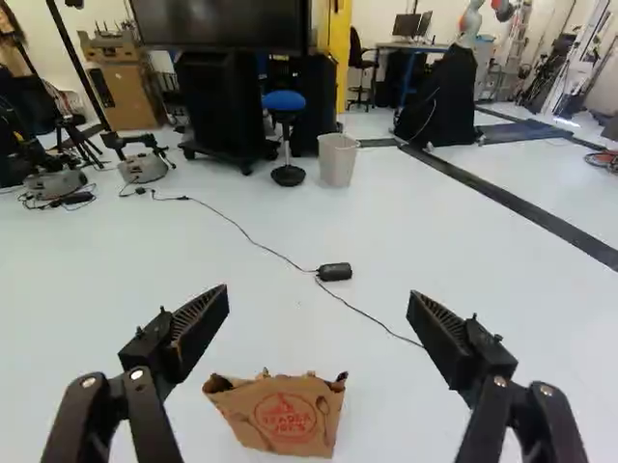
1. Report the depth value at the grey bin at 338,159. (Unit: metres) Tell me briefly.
1.90 metres from the camera.
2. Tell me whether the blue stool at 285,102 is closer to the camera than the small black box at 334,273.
No.
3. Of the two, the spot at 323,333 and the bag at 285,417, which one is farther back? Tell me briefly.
The spot at 323,333.
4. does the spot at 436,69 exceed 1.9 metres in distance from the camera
Yes.
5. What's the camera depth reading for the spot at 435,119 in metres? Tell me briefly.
About 2.82 metres.
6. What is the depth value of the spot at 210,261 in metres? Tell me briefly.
Somewhere near 1.36 metres.
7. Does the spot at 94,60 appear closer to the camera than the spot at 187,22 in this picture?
No.
